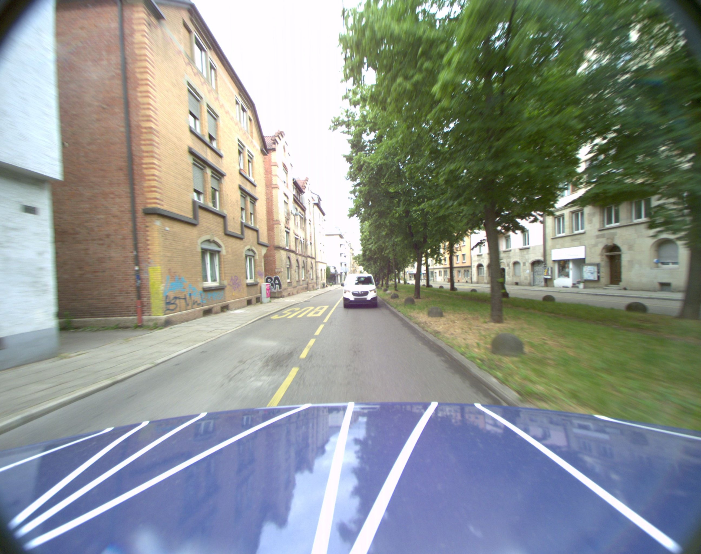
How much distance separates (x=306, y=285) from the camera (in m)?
32.1

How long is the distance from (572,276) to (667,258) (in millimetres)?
6514

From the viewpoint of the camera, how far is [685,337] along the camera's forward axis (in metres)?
5.01

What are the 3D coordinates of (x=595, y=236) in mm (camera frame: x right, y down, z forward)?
(18688, -3317, 18910)

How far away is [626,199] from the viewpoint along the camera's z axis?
5.06 metres

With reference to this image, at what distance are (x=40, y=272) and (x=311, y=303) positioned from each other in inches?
520

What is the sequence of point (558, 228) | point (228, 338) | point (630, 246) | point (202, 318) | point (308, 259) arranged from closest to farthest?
point (228, 338), point (202, 318), point (630, 246), point (558, 228), point (308, 259)

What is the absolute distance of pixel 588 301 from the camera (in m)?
13.5

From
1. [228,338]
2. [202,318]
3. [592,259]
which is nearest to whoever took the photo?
[228,338]

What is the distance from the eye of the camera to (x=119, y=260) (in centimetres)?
826

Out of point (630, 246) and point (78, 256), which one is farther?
point (630, 246)

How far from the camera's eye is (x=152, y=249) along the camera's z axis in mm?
8225

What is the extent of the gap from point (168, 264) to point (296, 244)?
20.0m

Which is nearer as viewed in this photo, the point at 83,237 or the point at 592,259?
the point at 83,237

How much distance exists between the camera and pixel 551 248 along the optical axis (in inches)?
912

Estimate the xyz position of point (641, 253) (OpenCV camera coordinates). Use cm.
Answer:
(1859, -171, 1578)

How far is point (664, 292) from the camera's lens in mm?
14906

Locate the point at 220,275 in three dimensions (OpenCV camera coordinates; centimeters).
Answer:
(-652, -22, 1218)

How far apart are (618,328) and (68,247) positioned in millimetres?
16453

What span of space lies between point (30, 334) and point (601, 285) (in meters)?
28.7

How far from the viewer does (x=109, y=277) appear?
8.28 metres

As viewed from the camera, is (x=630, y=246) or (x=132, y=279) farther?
(x=630, y=246)

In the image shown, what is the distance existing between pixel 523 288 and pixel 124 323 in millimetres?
30541
